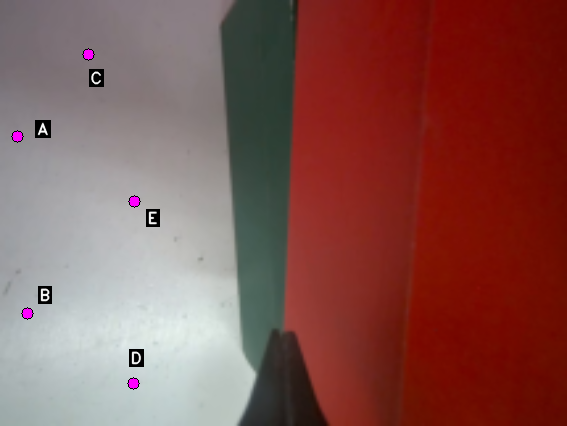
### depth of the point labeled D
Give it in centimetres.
21.1

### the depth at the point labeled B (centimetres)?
16.7

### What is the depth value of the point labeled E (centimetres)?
19.8

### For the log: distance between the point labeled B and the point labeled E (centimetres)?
10.1

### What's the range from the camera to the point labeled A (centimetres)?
15.6

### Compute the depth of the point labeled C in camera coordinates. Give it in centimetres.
17.3

